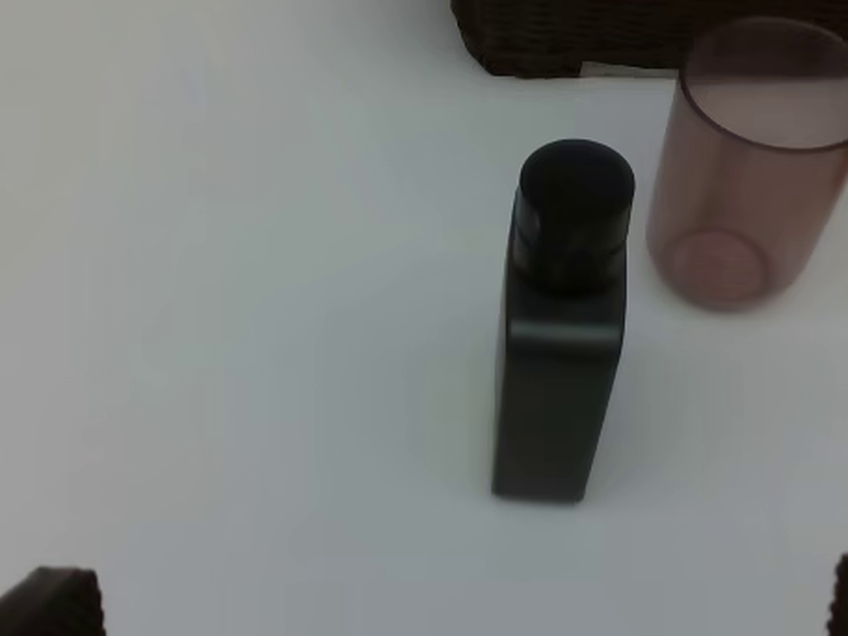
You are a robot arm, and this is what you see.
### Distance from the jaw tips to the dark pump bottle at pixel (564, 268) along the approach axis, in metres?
~0.185 metres

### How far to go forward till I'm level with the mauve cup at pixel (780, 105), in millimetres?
~295 millimetres

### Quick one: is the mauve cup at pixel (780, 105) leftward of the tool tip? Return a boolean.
false

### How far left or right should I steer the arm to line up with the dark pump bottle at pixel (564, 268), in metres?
right: 0.033 metres

